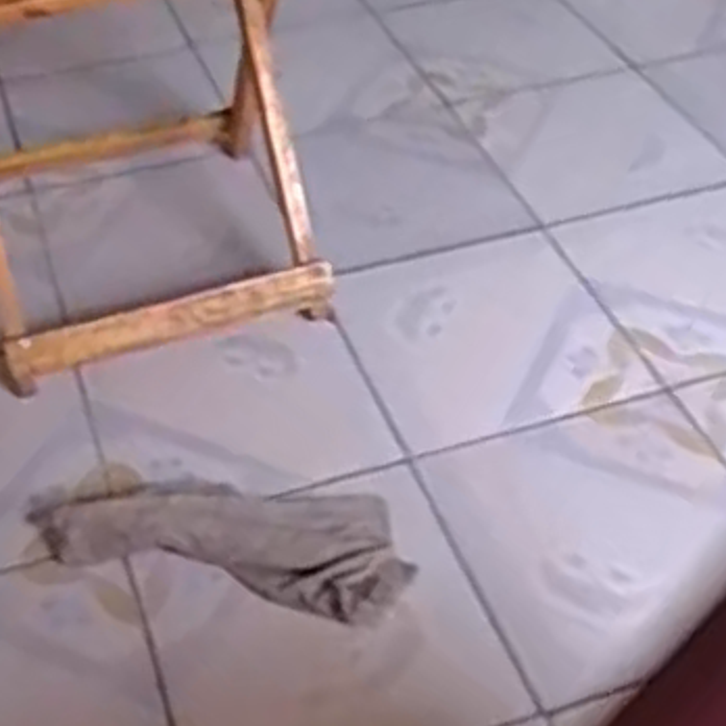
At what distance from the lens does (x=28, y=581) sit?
1.10 meters

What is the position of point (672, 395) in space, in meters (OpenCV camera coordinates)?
(0.323, 0.033, 1.297)

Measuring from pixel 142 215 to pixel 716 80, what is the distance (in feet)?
2.70

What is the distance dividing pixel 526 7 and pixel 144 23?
0.57 m

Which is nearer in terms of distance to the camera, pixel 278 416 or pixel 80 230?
pixel 278 416

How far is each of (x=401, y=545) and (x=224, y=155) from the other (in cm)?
63.0

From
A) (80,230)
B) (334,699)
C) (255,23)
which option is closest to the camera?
(334,699)

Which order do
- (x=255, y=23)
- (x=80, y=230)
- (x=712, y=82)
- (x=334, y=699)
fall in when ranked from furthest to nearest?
(x=712, y=82) > (x=80, y=230) > (x=255, y=23) > (x=334, y=699)

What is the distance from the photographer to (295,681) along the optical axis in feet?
3.50

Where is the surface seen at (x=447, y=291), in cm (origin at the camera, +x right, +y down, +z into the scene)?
(9.5, -8.2, 138.6)

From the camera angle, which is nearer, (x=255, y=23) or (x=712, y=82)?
(x=255, y=23)

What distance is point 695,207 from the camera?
150.6 centimetres

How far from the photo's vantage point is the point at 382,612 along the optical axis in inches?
42.69

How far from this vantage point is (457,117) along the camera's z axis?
1614 millimetres

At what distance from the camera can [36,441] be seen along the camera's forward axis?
48.53 inches

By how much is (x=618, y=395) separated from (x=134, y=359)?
0.51 meters

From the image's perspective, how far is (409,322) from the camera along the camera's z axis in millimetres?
1351

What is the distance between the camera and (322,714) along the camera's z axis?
104.4cm

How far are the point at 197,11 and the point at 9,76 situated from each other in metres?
0.34

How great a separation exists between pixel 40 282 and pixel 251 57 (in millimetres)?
422

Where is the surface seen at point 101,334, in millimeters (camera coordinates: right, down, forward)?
(-276, -30, 1266)

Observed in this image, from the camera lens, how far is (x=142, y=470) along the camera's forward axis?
4.036 ft

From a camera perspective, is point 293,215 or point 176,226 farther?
point 176,226
